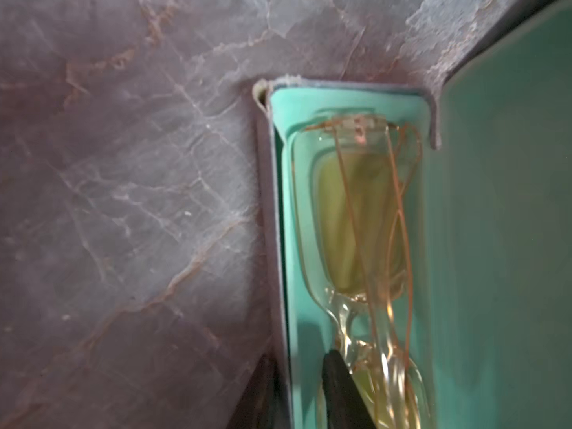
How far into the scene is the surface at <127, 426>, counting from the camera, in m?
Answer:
0.090
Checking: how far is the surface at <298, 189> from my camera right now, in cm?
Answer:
10.0
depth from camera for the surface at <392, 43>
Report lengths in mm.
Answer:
111
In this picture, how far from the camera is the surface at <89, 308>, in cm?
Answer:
8.9
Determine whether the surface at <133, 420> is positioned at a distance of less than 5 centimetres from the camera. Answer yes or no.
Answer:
No.
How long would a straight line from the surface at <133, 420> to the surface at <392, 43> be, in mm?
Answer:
165
